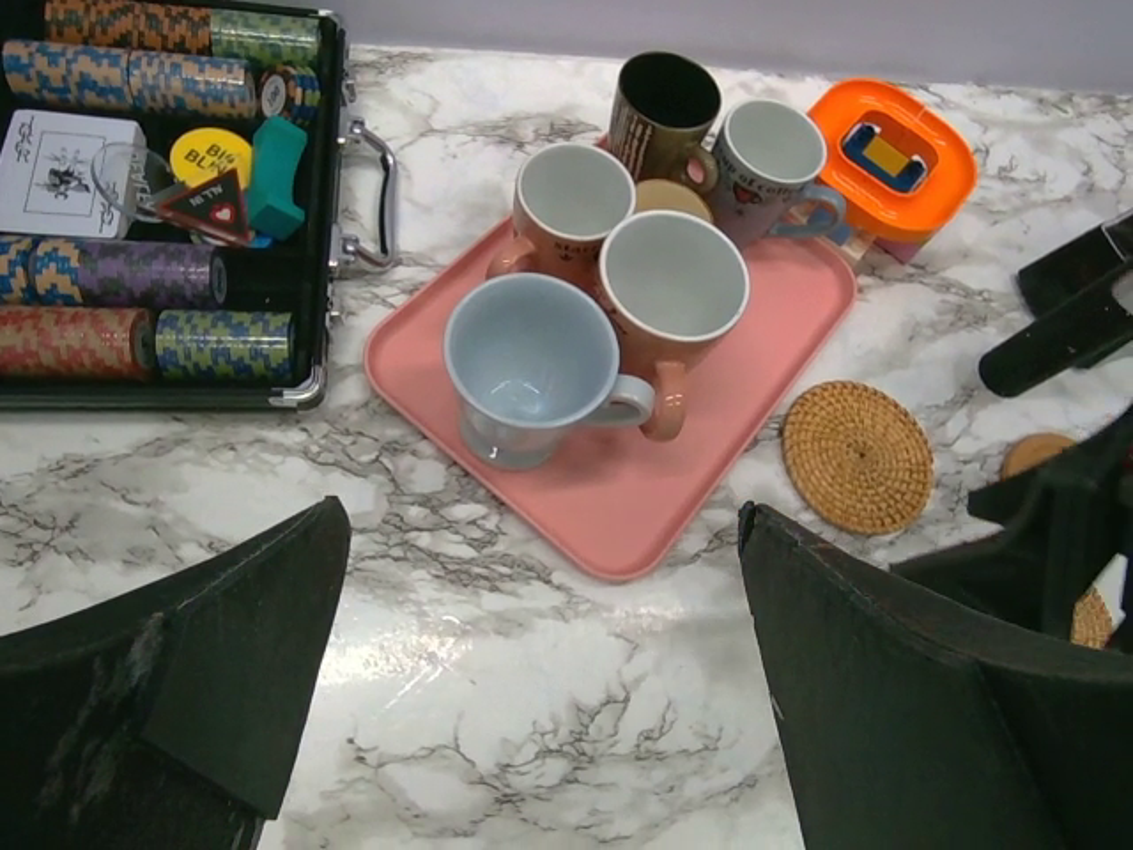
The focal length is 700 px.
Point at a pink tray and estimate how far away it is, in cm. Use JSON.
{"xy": [615, 496], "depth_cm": 42.1}
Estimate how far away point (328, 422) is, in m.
0.41
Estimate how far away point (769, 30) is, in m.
0.56
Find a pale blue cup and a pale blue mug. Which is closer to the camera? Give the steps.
Pale blue cup: pixel (533, 355), depth ~ 39.1 cm
Pale blue mug: pixel (769, 149), depth ~ 45.2 cm
Compare the depths: 39.1 < 45.2
Answer: pale blue cup
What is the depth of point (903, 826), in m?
0.08
